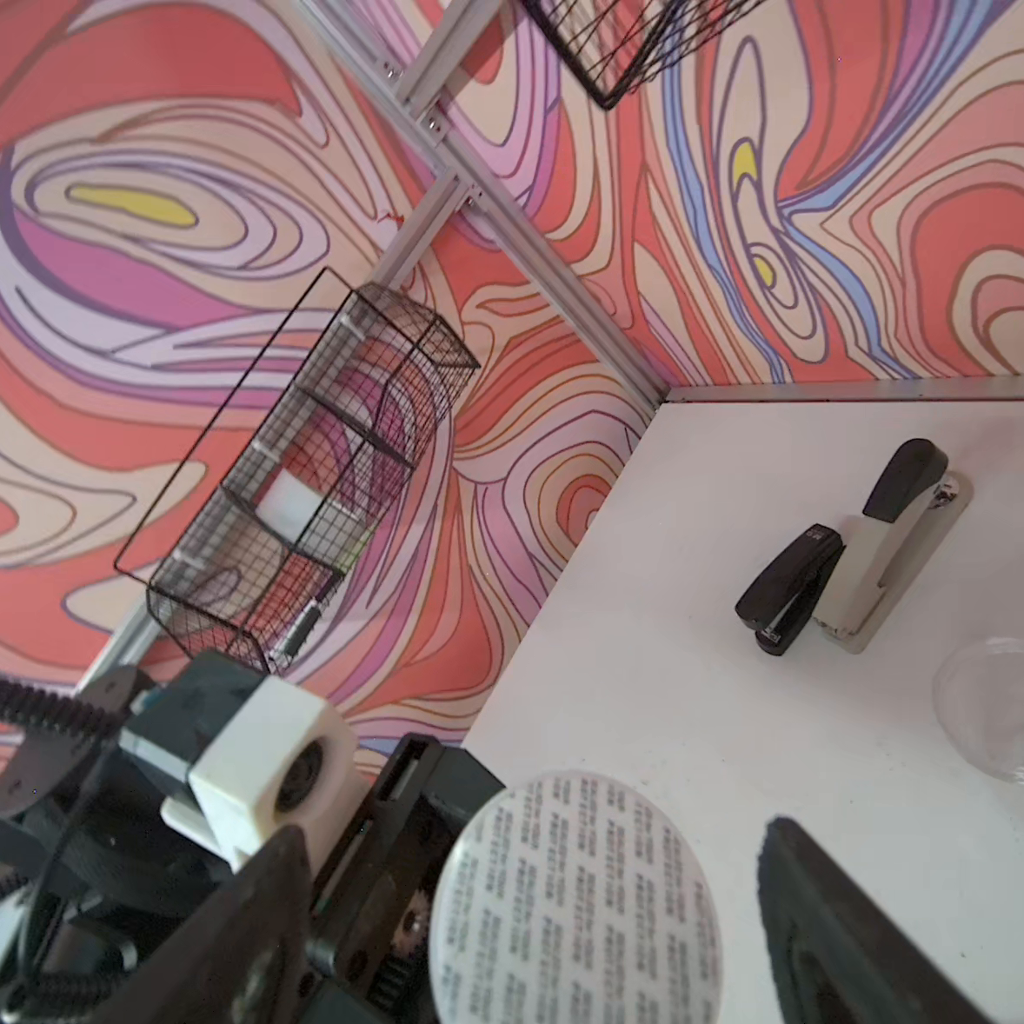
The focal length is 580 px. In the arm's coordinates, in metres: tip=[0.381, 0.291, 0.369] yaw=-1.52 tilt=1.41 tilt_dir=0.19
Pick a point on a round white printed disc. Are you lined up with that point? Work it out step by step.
Round white printed disc: pixel (571, 918)
Where the gripper would land if lowered straight down: (620, 896)
Gap right in the image: about -0.007 m
Gap up in the image: about -0.004 m
Image right, in the arm's axes = (cos(yaw), sin(yaw)) = (cos(-1.52), sin(-1.52)) = (0.051, -0.999)
Image up, in the arm's axes = (-sin(yaw), cos(yaw)) = (0.999, 0.051)
Move = gap right * image right + gap up * image up = -0.007 * (0.051, -0.999) + (-0.004) * (0.999, 0.051) = (-0.004, 0.007) m
Target = tip + move = (0.381, 0.291) + (-0.004, 0.007) = (0.377, 0.298) m
Distance to move = sqrt((-0.004)^2 + 0.007^2) = 0.008 m
Lined up (within 0.02 m)? 0.008 < 0.02, so yes
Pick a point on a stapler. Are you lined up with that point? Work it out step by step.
Stapler: pixel (838, 581)
Where the gripper would land if lowered straight down: (620, 896)
Gap right in the image: about 0.030 m
Gap up in the image: about 0.277 m
Image right, in the arm's axes = (cos(yaw), sin(yaw)) = (cos(-1.52), sin(-1.52)) = (0.051, -0.999)
Image up, in the arm's axes = (-sin(yaw), cos(yaw)) = (0.999, 0.051)
Move = gap right * image right + gap up * image up = 0.030 * (0.051, -0.999) + 0.277 * (0.999, 0.051) = (0.278, -0.016) m
Target = tip + move = (0.381, 0.291) + (0.278, -0.016) = (0.659, 0.275) m
Distance to move = sqrt(0.278^2 + (-0.016)^2) = 0.278 m
Lined up (within 0.02 m)? 0.278 >= 0.02, so no
